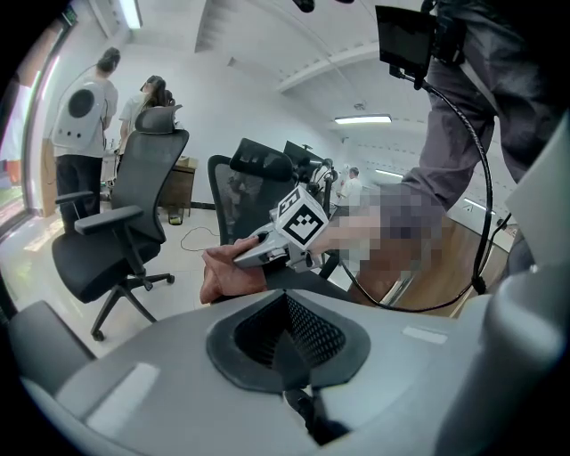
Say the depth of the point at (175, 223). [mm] ~1507 mm.
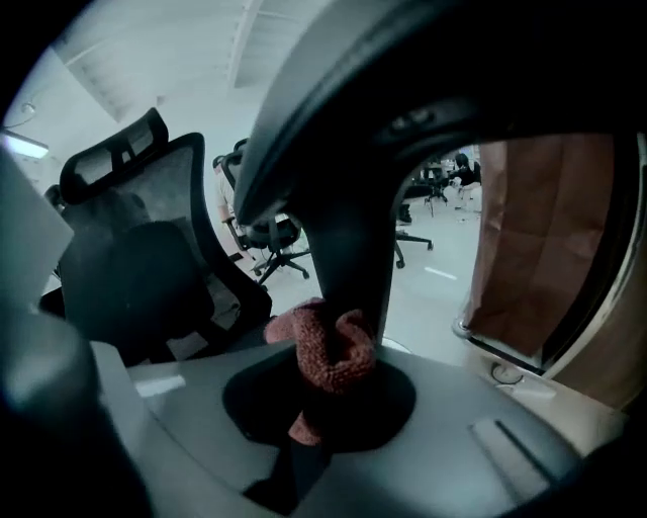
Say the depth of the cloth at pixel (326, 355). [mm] ~74 mm.
